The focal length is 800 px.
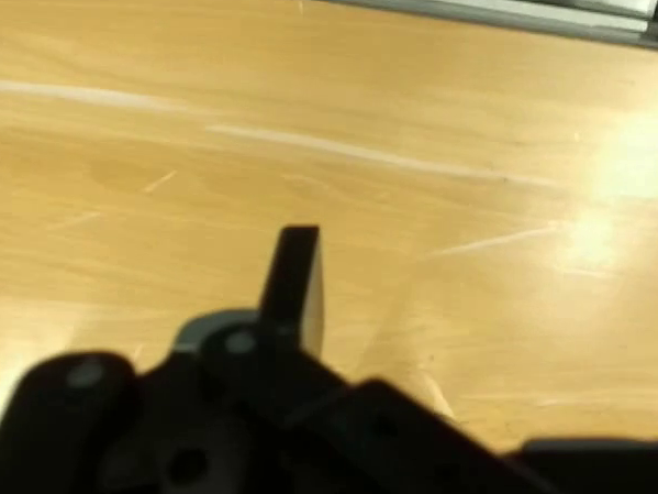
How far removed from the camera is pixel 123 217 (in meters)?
0.396

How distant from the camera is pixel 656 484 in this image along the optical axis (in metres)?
0.089

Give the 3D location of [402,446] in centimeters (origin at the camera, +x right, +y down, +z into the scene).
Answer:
(0.8, 2.2, 8.8)

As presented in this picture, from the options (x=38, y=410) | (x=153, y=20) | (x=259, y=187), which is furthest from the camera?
(x=259, y=187)

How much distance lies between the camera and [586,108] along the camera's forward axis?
0.375 m

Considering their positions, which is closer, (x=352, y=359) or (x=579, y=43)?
(x=579, y=43)

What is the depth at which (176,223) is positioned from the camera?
1.303ft

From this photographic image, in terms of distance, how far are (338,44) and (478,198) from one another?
0.334ft

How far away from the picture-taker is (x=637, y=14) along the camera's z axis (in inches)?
15.76

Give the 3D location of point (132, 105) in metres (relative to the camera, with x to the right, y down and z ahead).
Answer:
(-0.088, -0.065, 0.375)

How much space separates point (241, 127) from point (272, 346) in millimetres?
276

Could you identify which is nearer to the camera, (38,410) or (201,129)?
(38,410)

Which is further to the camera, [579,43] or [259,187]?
[259,187]

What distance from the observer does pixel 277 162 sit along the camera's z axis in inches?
15.19

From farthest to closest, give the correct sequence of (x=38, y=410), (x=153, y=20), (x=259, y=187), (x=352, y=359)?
1. (x=352, y=359)
2. (x=259, y=187)
3. (x=153, y=20)
4. (x=38, y=410)

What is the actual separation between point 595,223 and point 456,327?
91 millimetres

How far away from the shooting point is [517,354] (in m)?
0.430

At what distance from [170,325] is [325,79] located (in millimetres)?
148

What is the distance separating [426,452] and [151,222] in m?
0.326

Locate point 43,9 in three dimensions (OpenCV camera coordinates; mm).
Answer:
(-122, -103, 359)

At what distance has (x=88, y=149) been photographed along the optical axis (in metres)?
0.382

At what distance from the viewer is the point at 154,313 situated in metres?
0.415

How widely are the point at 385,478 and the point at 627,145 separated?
0.338 meters
